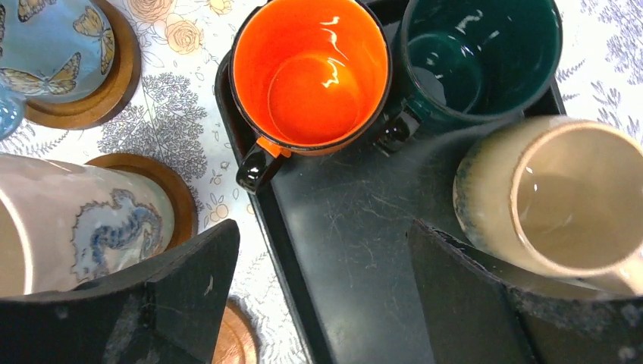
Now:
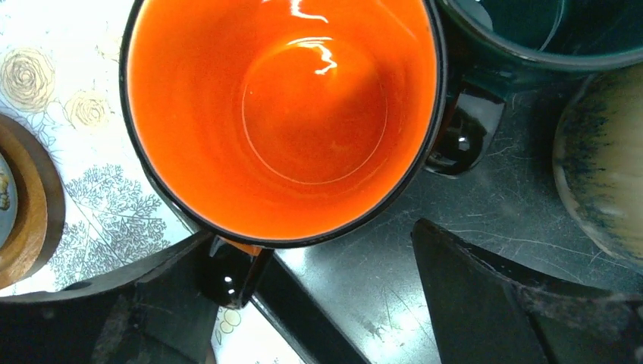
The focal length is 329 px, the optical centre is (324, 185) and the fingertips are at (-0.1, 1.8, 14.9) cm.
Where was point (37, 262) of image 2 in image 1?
[95, 121]
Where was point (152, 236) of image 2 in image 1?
[189, 135]
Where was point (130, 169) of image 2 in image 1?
[195, 85]
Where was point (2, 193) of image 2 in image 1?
[106, 63]
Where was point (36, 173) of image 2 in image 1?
[131, 60]
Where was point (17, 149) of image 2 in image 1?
[126, 39]
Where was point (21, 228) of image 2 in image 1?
[100, 92]
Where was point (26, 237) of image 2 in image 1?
[100, 100]
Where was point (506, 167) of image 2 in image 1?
[431, 176]
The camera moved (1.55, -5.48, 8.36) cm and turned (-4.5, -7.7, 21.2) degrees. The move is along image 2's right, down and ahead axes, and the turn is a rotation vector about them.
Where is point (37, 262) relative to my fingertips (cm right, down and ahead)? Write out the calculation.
In image 1: (95, 121)
Lens distortion: small
Without the rotation = (95, 121) rotated by (4.5, 7.7, -21.2) degrees = (142, 174)
Disparity in x = 142 - 37 = 105 px
Pixels from centre = 142 - 324 = -182 px
Depth = (focal length * move right - pixels from centre * move ahead) / disparity = (329 * 1.55 - (-182) * 8.36) / 105 = (509.95 - (-1521.52)) / 105 = 2031.47 / 105 = 19.3 cm
Right of the camera ≈ -17.1 cm
Down from the camera ≈ 4.5 cm
From the fingertips = (right, down, depth) - fingertips = (-17.1, 4.5, 19.3) - (-0.1, 1.8, 14.9) = (-17.0, 2.7, 4.4) cm
Between the fingers? no
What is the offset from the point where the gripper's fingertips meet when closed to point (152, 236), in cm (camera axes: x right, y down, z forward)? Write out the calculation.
In image 1: (189, 135)
Lens distortion: small
Without the rotation = (189, 135) rotated by (4.5, 7.7, -21.2) degrees = (223, 154)
Disparity in y = 154 - 236 = -82 px
Pixels from centre = 154 - 185 = -31 px
Depth = (focal length * move down - pixels from centre * move ahead) / disparity = (329 * (-5.48) - (-31) * 8.36) / (-82) = (-1802.92 - (-259.16)) / (-82) = -1543.76 / (-82) = 18.8 cm
Right of the camera ≈ -10.0 cm
Down from the camera ≈ 2.9 cm
From the fingertips = (right, down, depth) - fingertips = (-10.0, 2.9, 18.8) - (-0.1, 1.8, 14.9) = (-9.9, 1.1, 3.9) cm
Between the fingers? no
